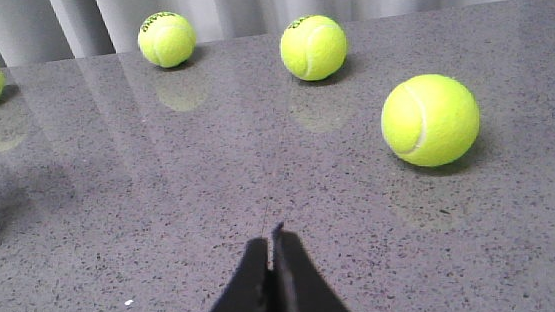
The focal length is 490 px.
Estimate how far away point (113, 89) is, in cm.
59.9
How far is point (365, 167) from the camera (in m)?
0.38
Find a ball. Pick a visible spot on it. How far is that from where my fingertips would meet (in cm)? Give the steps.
Where the fingertips would meet: pixel (277, 272), depth ≈ 11.7 cm
Ball: pixel (431, 111), depth ≈ 33.3 cm
Forward = object depth − fingertip depth = 33.3 − 11.7 = 21.6 cm
Right of the fingertips ≈ 10.9 cm
Down from the fingertips ≈ -4.9 cm
Distance = √(forward² + right² + down²) = √(21.6² + 10.9² + (-4.9)²) = 24.7 cm
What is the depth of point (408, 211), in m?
0.33
